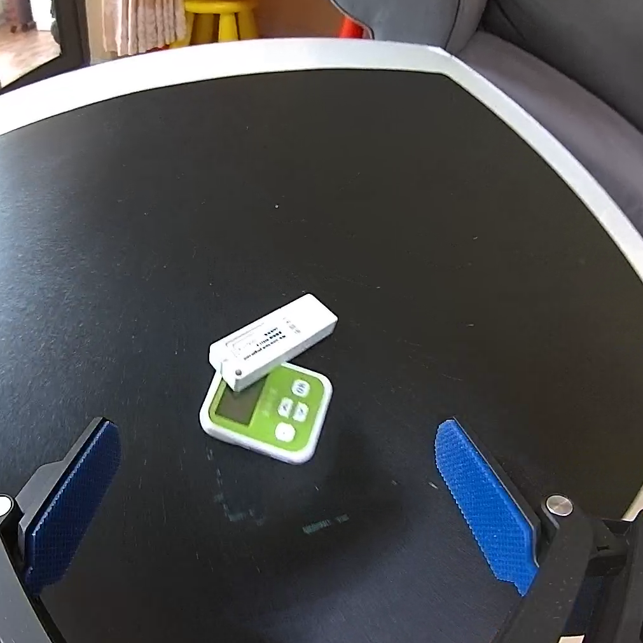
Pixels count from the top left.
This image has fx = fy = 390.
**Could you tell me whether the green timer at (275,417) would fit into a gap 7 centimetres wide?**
yes

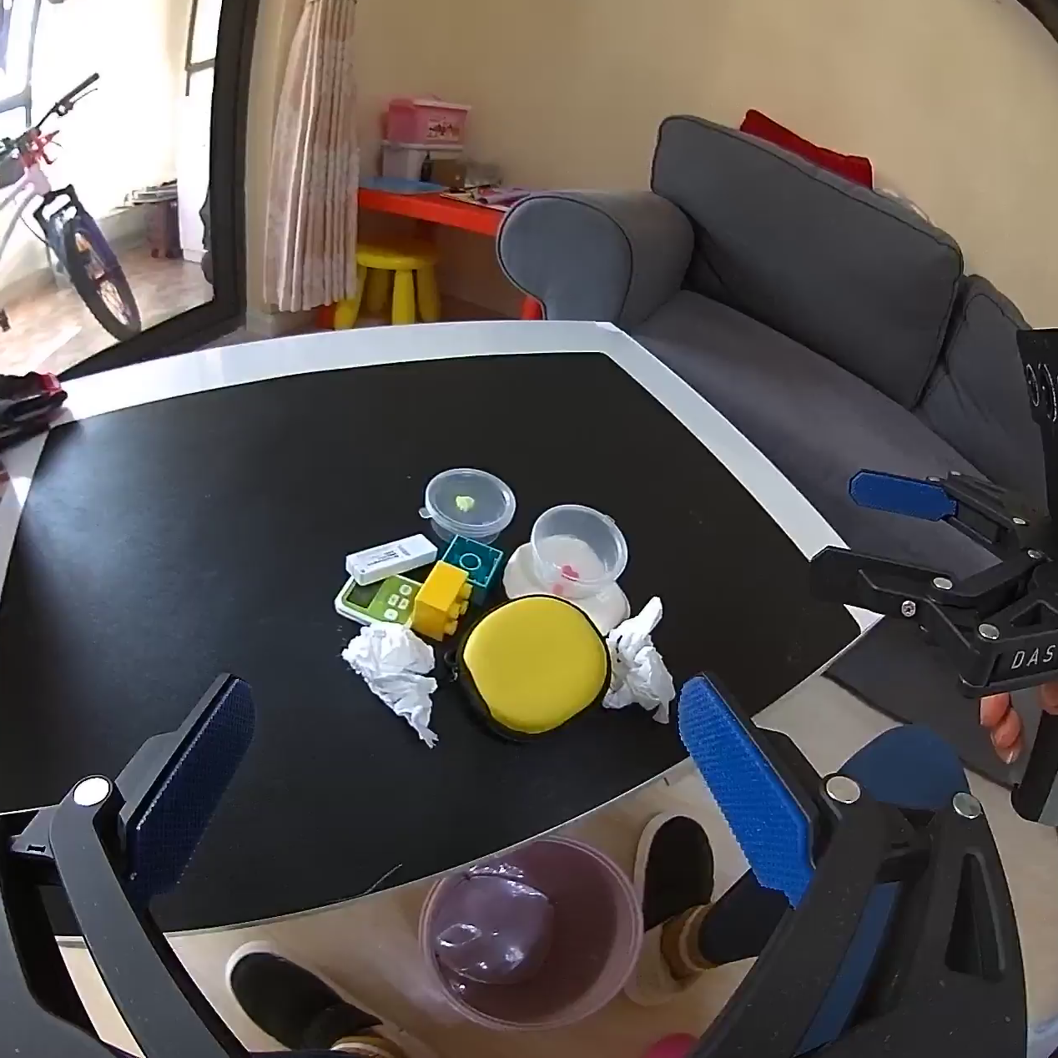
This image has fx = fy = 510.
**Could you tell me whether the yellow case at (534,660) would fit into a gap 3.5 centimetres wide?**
no

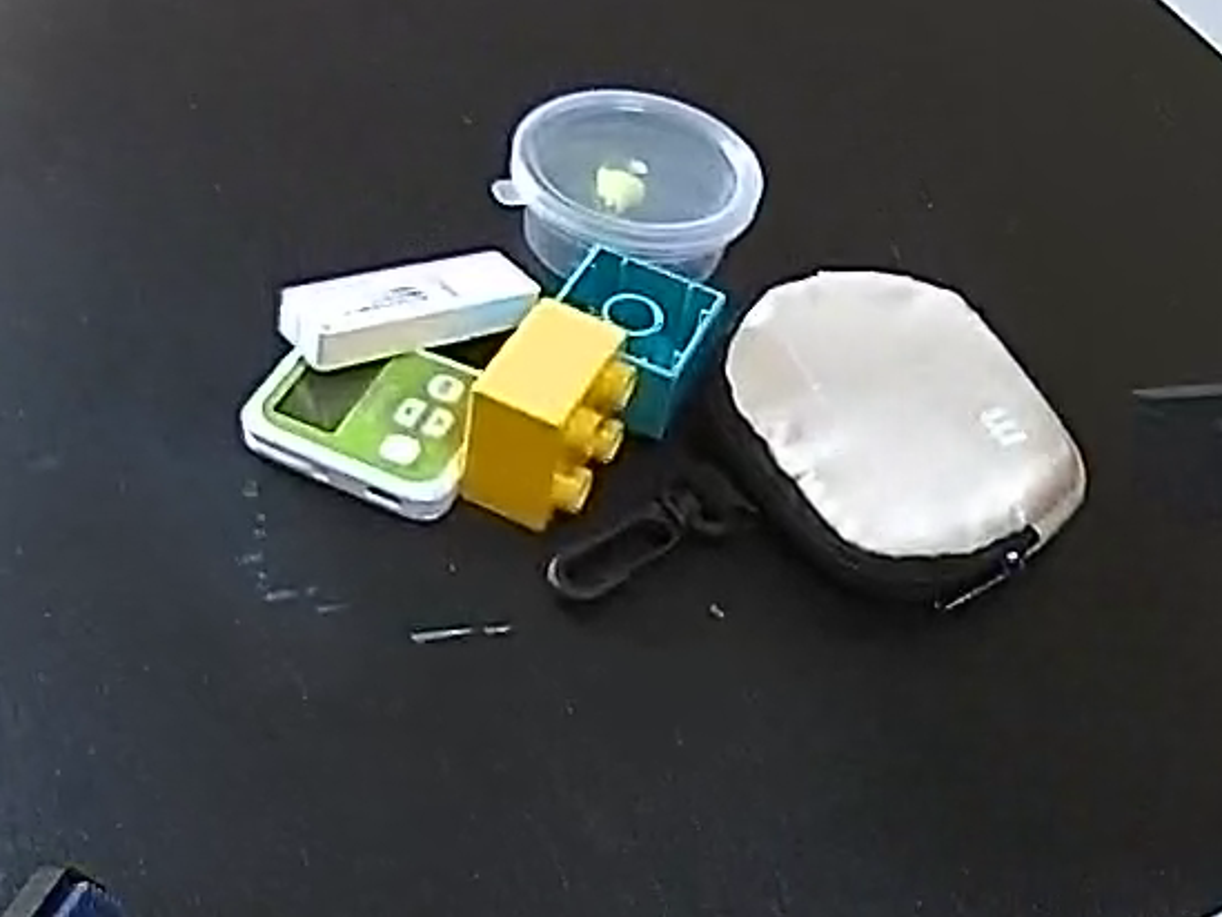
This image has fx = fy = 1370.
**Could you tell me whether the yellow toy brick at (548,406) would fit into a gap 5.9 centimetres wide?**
yes

